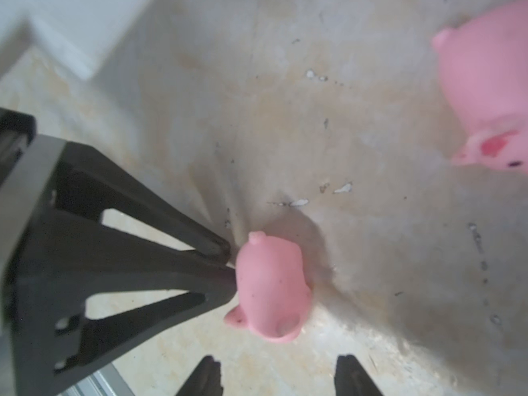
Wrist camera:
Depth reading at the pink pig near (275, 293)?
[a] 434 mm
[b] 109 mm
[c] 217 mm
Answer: b
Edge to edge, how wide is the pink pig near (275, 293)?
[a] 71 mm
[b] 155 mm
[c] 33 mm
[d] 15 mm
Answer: c
